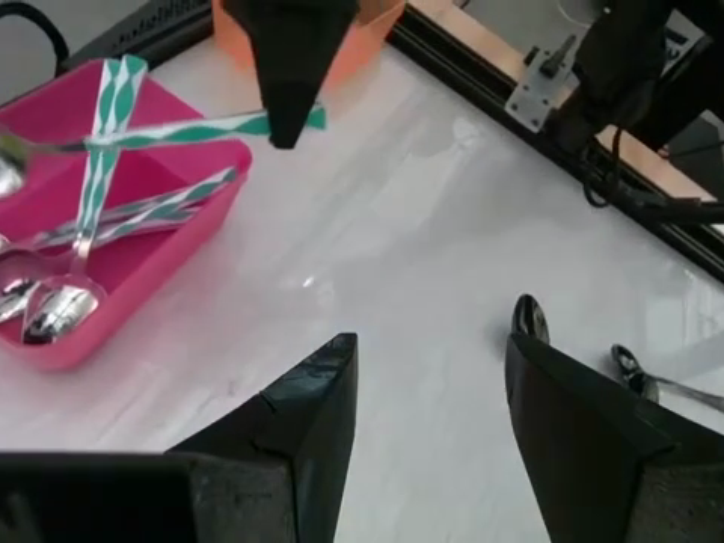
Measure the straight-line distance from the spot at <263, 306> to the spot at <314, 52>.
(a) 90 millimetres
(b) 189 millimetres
b

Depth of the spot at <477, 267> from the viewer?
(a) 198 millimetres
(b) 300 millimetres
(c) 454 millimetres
c

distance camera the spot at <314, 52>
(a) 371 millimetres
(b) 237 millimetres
b

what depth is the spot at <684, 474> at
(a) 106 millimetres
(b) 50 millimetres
b

